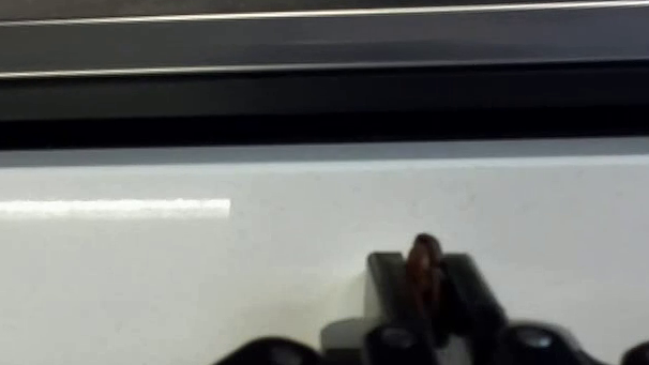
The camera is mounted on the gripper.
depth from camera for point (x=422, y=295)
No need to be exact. It's about 6 inches away.
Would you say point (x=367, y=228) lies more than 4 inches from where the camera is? yep
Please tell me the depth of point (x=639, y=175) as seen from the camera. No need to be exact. That's 8 inches.
